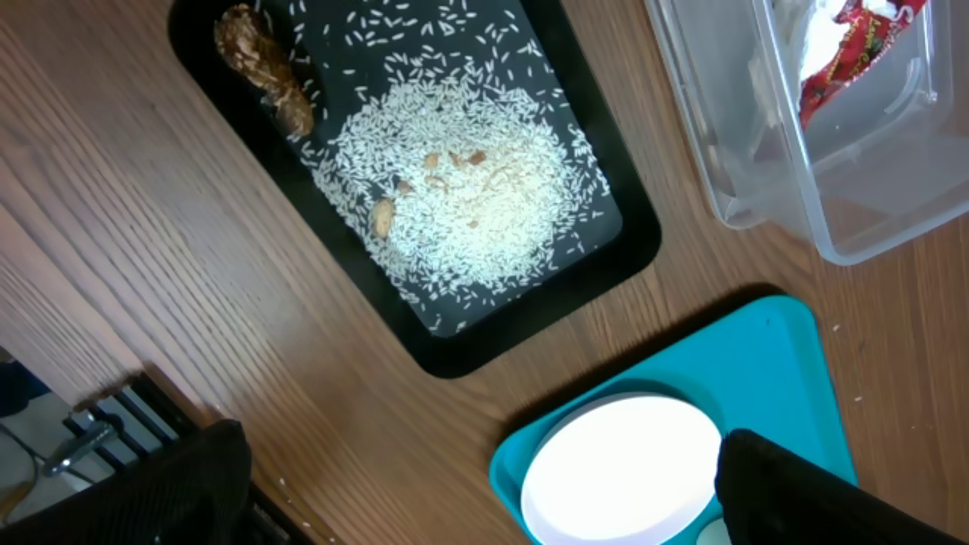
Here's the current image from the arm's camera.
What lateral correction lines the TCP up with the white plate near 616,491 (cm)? 12.1 centimetres right.
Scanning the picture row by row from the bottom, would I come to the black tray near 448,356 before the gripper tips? No.
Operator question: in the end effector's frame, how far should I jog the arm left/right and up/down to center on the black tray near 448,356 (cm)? 2.8 centimetres left, 14.7 centimetres down.
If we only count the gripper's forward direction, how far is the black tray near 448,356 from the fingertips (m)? About 0.235 metres.
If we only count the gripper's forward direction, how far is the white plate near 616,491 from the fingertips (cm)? About 25.1 centimetres.
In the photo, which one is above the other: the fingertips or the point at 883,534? The fingertips.
